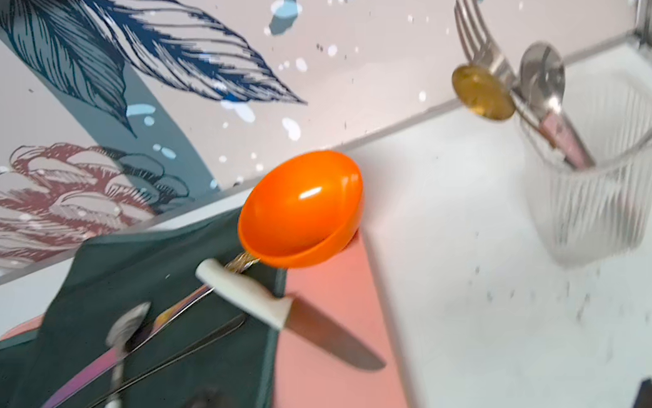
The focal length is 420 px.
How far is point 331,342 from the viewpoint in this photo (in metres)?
0.349

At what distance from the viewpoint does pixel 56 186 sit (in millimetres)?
577

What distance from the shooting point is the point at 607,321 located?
268mm

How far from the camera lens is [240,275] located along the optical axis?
0.414 metres

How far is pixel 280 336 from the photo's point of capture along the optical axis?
37.7 centimetres

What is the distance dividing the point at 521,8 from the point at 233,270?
0.412m

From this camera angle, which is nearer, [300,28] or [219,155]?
[300,28]

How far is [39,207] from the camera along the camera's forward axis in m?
0.594

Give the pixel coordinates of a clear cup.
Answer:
(594, 194)

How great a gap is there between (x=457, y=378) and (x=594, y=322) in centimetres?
10.5

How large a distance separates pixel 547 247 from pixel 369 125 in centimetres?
28.0

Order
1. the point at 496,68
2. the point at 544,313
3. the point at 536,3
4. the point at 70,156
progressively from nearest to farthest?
1. the point at 496,68
2. the point at 544,313
3. the point at 536,3
4. the point at 70,156

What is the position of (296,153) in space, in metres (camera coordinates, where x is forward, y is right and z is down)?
(0.553, -0.031, -0.062)

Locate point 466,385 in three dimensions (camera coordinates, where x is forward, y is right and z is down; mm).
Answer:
(290, 100, 118)

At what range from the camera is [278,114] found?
0.526 meters

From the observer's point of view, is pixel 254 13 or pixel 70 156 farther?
pixel 70 156

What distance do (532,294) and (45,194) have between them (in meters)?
0.555

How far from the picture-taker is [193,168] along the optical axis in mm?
566
